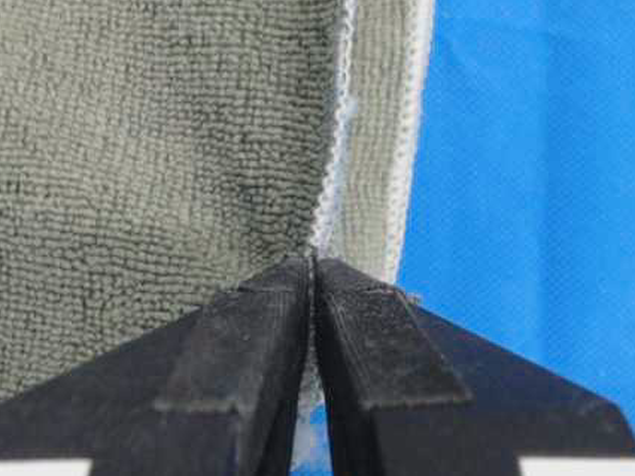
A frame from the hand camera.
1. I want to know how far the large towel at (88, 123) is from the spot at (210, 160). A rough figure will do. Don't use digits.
Twenty-seven millimetres
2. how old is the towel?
Can't tell from a photo.
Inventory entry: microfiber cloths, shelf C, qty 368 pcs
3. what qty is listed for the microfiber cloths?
The entry lists 368 pcs.
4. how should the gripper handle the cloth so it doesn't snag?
Pinch gently, lift slowly, don't drag.
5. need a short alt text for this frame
Black gripper over grey-green cloth with pale stitched edges
